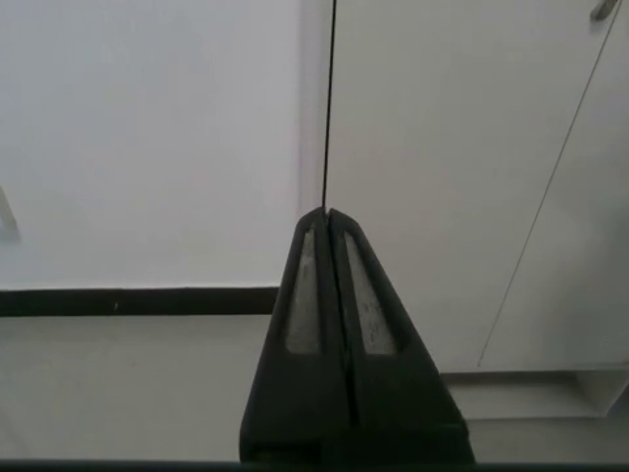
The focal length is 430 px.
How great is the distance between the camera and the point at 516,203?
40.5 cm

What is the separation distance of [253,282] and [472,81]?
0.479 meters

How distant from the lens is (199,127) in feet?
1.865

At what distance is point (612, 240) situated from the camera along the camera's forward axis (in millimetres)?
440

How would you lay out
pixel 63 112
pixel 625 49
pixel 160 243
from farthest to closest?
pixel 160 243, pixel 63 112, pixel 625 49

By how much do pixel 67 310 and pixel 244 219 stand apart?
0.353 metres

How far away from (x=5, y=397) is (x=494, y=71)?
73.6 centimetres

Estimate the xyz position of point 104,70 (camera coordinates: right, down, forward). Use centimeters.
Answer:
(-26.4, -20.7, 52.2)

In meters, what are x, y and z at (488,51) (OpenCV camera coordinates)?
(0.129, -0.137, 0.327)

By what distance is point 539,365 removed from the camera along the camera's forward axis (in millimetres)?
550

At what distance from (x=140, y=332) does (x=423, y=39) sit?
2.013 feet

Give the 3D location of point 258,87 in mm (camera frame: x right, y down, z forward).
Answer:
(-73, -190, 547)

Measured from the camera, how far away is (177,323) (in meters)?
0.719

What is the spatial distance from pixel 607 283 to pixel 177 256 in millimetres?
569

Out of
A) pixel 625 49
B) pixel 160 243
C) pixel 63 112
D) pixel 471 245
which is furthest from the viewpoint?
pixel 160 243

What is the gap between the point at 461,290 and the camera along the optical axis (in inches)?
18.13

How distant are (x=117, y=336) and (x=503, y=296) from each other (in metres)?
0.583

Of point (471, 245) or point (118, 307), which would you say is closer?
point (471, 245)

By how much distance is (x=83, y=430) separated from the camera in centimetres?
56.0

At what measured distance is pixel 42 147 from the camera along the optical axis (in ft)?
1.849

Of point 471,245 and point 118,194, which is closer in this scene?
point 471,245

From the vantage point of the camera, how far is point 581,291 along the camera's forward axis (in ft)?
1.561

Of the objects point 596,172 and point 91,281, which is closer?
point 596,172
